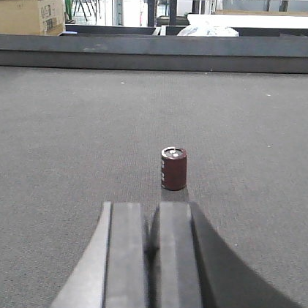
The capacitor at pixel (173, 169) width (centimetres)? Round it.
3
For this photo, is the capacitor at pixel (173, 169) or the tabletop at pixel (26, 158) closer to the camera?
capacitor
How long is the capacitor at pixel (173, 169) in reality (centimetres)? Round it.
5
